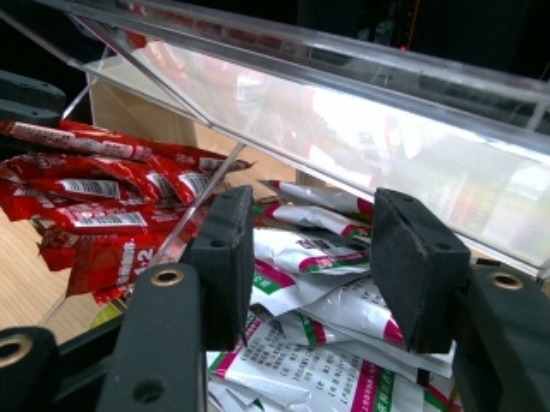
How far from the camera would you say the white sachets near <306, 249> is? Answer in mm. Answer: Around 143 mm.
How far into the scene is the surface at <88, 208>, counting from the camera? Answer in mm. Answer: Around 177 mm.
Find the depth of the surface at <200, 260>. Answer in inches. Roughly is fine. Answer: Around 3 in.
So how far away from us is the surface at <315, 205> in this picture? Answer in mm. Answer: Around 175 mm.
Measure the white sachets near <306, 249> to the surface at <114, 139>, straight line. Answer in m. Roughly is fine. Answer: Around 0.13 m.
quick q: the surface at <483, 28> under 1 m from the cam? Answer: No.
